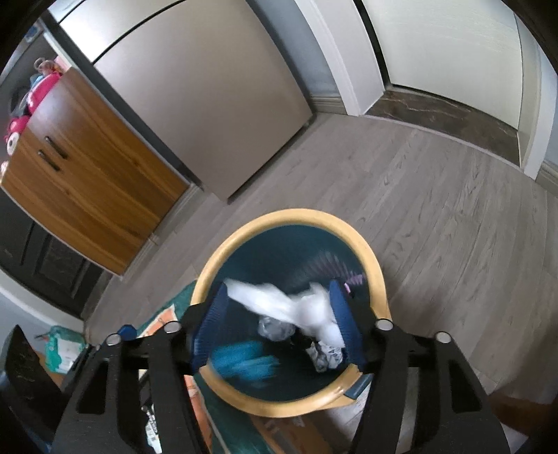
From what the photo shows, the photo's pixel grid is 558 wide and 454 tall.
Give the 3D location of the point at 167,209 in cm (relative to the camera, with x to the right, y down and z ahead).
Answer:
(-52.4, -10.3, 91.0)

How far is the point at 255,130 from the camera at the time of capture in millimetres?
743

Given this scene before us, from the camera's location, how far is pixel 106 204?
2.283 ft

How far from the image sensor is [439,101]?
2.019 ft

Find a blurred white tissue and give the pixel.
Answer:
[289, 304]

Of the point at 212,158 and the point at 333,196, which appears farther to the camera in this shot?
the point at 212,158

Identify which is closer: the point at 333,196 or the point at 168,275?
the point at 333,196

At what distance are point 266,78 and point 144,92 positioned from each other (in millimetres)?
444

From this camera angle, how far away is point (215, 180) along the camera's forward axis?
74.5 centimetres

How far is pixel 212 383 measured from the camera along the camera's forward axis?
0.202 m

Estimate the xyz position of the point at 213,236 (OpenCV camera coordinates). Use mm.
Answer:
(-251, 20, 789)

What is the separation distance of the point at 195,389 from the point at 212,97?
0.766 m

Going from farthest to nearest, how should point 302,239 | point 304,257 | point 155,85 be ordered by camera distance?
point 155,85
point 304,257
point 302,239

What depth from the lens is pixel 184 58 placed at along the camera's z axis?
0.459 metres

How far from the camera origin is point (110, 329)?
0.854 meters

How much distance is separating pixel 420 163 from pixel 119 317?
1.496 metres

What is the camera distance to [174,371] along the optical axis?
2.04 inches

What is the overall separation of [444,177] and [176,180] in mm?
1031
